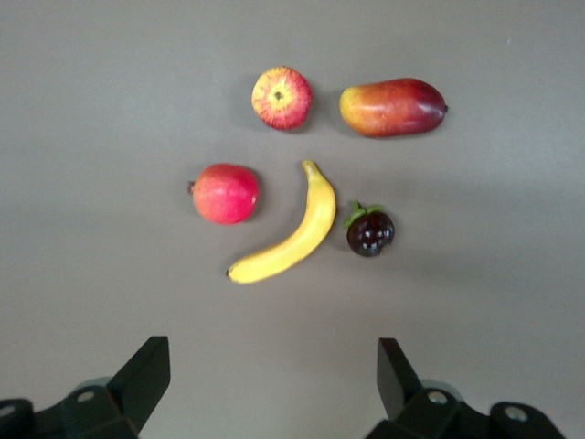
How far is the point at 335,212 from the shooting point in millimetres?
459

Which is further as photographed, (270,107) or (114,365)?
(114,365)

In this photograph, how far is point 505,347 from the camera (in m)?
0.503

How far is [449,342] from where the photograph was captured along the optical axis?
1.665 feet

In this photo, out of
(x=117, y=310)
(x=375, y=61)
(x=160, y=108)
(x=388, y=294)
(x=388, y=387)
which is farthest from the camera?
(x=117, y=310)

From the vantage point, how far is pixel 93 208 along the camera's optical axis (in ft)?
1.653

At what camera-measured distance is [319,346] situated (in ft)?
1.721

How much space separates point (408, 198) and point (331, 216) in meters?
0.107

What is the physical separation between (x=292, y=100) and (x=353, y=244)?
0.185 metres

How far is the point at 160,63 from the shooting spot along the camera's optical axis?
17.86 inches

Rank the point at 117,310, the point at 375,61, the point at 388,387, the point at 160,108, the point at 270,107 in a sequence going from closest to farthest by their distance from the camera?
the point at 388,387 < the point at 270,107 < the point at 375,61 < the point at 160,108 < the point at 117,310

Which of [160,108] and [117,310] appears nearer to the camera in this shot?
[160,108]

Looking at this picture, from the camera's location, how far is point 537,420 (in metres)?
0.093

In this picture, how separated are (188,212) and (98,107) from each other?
0.184 meters

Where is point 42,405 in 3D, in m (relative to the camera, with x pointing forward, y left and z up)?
(0.590, 0.424, -0.306)

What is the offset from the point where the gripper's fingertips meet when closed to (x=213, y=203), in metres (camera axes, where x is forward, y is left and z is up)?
(0.254, 0.086, 0.086)

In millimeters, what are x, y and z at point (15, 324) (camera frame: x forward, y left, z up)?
(556, 443, -160)

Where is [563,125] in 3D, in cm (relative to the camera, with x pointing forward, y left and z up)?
(43.4, -33.1, 12.1)

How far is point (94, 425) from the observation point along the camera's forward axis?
0.289 feet

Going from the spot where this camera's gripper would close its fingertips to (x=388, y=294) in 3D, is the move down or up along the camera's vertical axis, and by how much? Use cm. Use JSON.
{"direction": "down", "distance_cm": 3.7}

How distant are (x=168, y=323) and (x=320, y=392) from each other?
25.5cm

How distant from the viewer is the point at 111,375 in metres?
0.567

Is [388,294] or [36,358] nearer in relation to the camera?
[388,294]

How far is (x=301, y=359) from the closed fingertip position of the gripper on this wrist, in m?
0.395

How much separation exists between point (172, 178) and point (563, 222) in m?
0.524

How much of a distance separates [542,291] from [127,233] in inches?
23.09

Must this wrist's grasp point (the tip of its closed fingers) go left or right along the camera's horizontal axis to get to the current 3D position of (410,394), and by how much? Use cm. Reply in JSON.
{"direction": "right", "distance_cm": 4.7}
